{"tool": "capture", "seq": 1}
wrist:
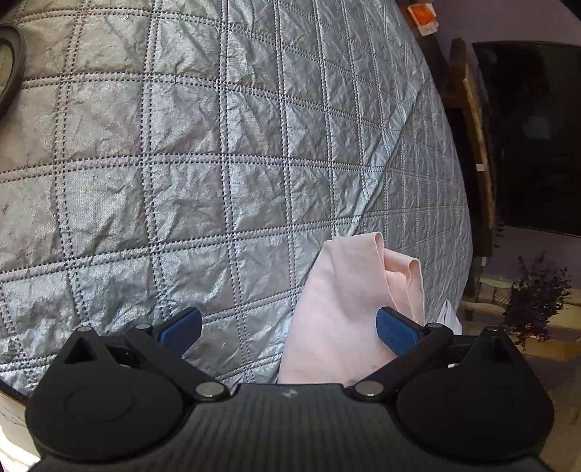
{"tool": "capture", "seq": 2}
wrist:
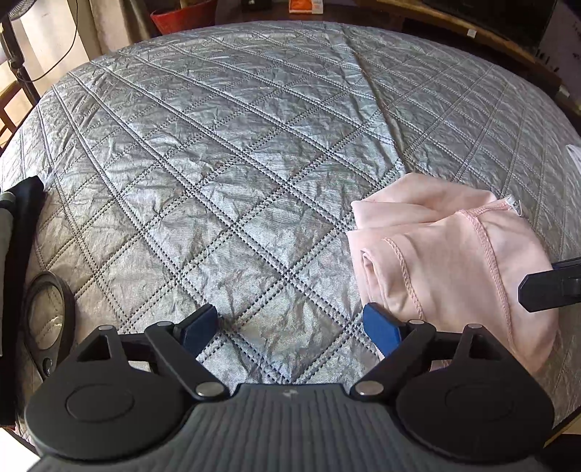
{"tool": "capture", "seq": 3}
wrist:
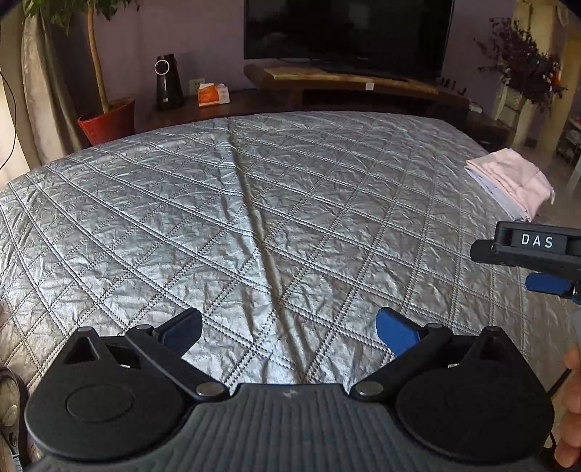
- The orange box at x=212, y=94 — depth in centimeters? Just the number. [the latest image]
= 95.1
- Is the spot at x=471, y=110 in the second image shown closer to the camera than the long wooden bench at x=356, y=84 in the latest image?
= yes
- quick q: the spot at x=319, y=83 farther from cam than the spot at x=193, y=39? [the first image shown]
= yes
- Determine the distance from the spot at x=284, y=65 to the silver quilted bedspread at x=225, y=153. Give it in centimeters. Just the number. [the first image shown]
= 9.3
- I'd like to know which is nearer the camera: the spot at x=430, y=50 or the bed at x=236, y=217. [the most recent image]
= bed at x=236, y=217
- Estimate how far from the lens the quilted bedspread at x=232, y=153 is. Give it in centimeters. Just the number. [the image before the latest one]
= 21.5
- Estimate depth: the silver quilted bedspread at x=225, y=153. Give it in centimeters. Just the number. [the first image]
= 16.1
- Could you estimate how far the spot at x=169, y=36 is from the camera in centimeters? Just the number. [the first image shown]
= 11.7
